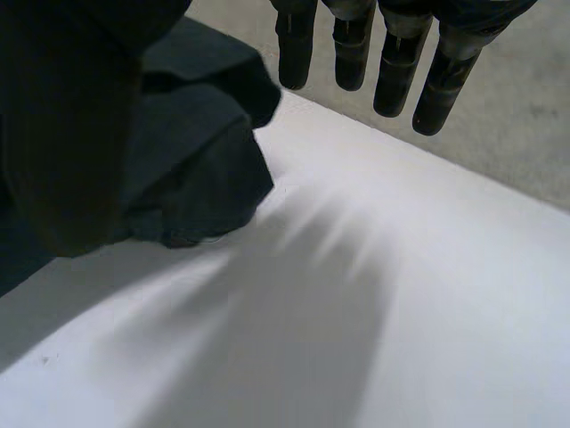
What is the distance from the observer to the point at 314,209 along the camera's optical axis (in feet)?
1.250

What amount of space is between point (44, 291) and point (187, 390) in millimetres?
127

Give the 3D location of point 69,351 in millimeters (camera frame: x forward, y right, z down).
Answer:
(230, -141, 93)

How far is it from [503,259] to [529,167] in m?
0.173

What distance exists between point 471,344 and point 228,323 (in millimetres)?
216

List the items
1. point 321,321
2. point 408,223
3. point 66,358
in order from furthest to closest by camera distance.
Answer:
point 408,223 > point 321,321 > point 66,358

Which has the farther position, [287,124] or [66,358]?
[287,124]

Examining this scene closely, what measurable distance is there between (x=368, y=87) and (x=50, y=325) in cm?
49.4

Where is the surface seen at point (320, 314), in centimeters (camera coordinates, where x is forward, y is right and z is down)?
(29.6, 3.2, 8.7)

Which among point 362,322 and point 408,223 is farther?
point 408,223

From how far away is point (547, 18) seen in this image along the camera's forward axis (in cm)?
41.9

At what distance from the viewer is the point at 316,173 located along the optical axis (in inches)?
16.81

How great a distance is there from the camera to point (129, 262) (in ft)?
0.934

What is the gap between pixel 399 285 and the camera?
1.103 feet

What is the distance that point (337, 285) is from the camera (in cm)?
32.0

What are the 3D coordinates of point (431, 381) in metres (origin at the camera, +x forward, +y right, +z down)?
(0.277, 0.119, 0.135)

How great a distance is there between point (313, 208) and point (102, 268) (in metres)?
0.210

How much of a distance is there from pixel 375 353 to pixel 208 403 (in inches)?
5.32

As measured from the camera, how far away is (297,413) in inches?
9.41

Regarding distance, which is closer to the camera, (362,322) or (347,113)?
(362,322)

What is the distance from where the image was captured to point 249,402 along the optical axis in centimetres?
23.6

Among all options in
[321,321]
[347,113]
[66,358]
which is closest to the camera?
[66,358]

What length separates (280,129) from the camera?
0.478 meters
